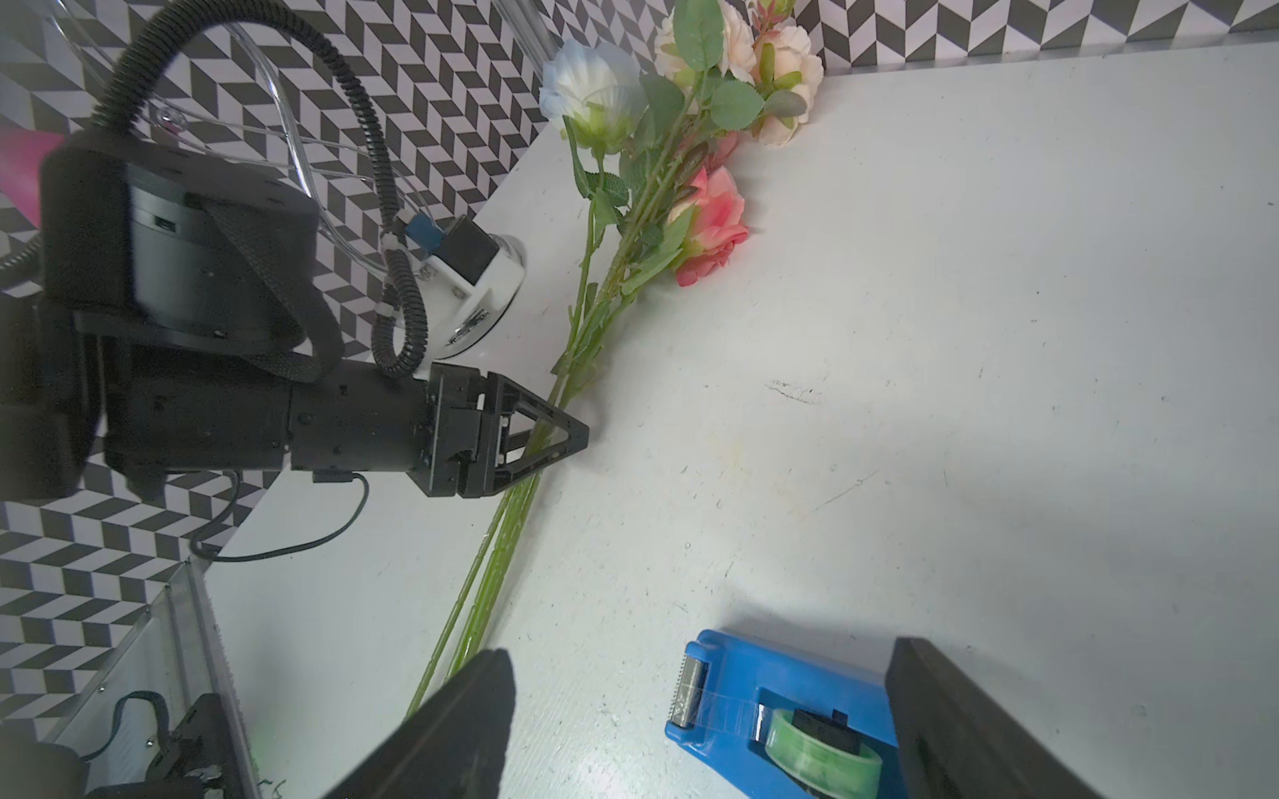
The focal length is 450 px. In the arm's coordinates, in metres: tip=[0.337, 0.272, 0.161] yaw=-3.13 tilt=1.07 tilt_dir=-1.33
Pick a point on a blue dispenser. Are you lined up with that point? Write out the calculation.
Blue dispenser: pixel (744, 681)
Spot straight below the gripper: (780, 692)
Offset right in the image ≈ -0.017 m
Offset up in the image ≈ 0.004 m
Image right, in the arm's axes = (cos(yaw), sin(yaw)) = (cos(-3.13), sin(-3.13)) = (-1.000, -0.012)
Image up, in the arm's axes = (-sin(yaw), cos(yaw)) = (0.012, -1.000)
Move = offset right * image right + offset up * image up = -0.017 * (-1.000, -0.012) + 0.004 * (0.012, -1.000) = (0.017, -0.004) m
Target = tip + move = (0.337, 0.272) + (0.017, -0.004) = (0.354, 0.268) m
Length of the move = sqrt(0.017^2 + (-0.004)^2) = 0.017 m
Lined up (within 0.02 m)? 0.017 < 0.02, so yes
